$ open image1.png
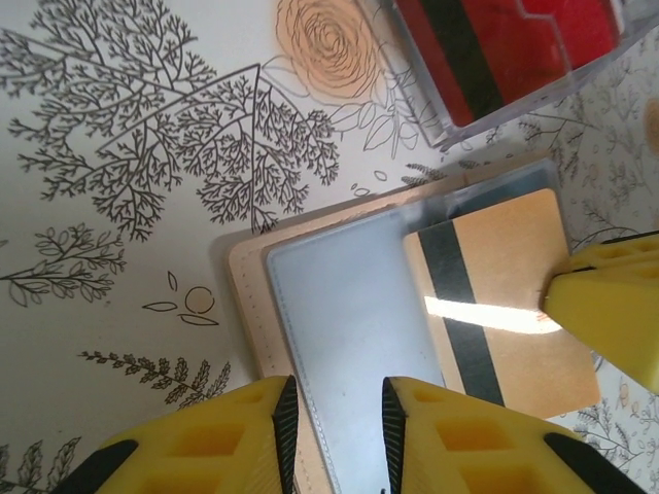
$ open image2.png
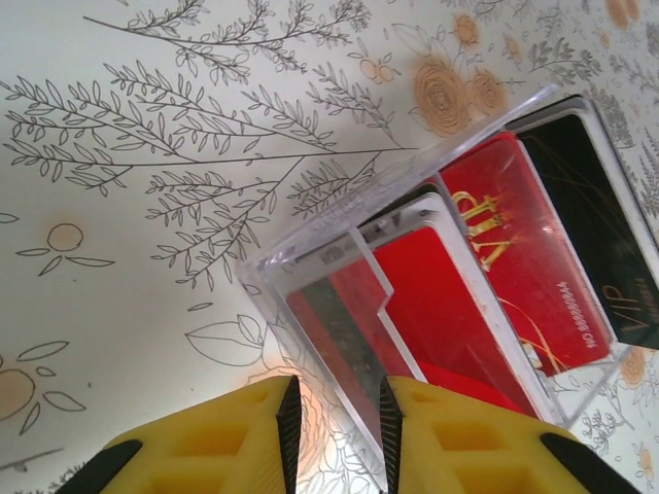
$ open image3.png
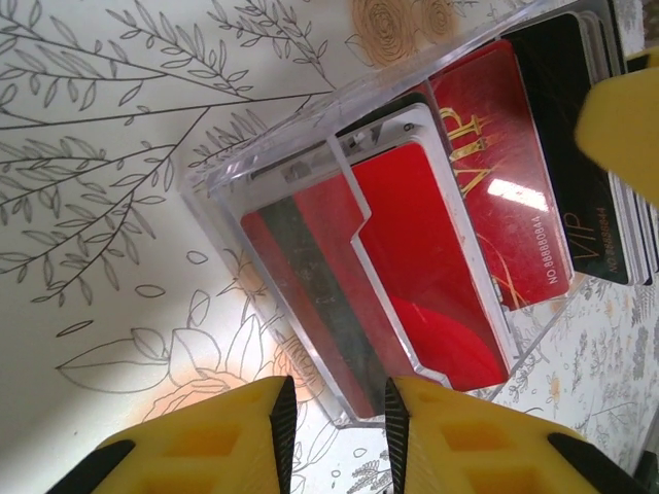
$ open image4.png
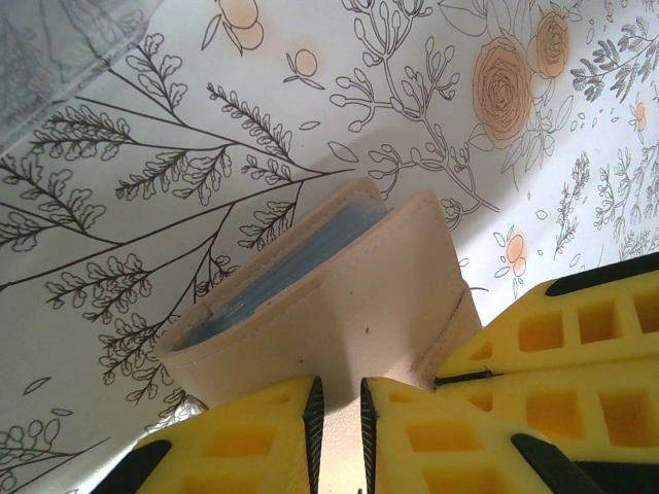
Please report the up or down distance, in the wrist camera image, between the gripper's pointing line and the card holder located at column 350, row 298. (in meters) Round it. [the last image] up 0.02 m
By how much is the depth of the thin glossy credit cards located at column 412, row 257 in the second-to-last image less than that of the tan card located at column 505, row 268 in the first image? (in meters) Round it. 0.03 m
